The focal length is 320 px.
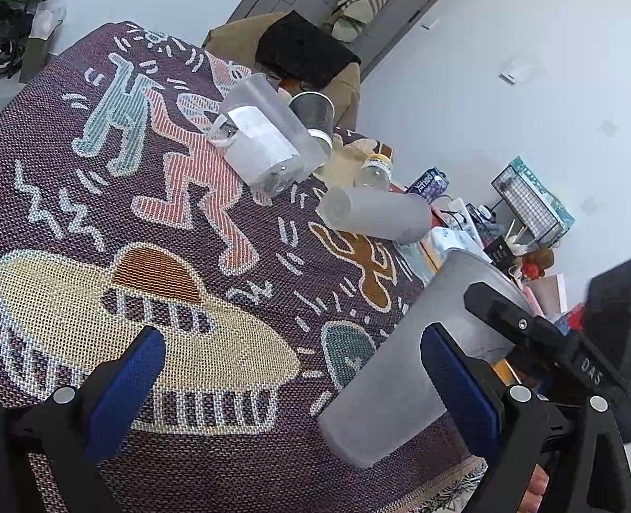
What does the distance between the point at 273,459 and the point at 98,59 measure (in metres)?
0.484

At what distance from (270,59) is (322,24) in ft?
2.741

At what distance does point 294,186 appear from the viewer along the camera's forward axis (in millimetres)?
437

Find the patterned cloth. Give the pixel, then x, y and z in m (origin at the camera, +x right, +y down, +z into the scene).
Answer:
(82, 227), at (-0.169, -0.019, 0.190)

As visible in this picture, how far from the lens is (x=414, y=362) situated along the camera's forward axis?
0.609 feet

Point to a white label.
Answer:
[260, 143]

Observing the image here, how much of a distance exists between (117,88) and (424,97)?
1503 mm

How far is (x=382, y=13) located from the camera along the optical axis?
1.458 m

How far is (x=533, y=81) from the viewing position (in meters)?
0.960

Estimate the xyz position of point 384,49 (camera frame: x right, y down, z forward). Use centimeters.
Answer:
(45.0, -126.4, 166.2)

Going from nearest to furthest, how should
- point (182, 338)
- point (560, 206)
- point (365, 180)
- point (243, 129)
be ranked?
1. point (182, 338)
2. point (243, 129)
3. point (365, 180)
4. point (560, 206)

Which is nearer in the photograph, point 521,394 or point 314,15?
point 521,394

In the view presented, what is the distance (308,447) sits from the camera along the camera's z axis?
0.214 m

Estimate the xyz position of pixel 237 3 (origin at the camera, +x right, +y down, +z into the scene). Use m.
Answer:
(-0.384, -1.309, 1.258)

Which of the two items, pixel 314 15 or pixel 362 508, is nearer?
pixel 362 508

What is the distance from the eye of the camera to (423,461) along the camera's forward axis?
10.89 inches

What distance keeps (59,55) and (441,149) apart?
1.399 m

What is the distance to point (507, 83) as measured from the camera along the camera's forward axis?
105.9cm

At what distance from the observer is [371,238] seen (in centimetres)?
49.8
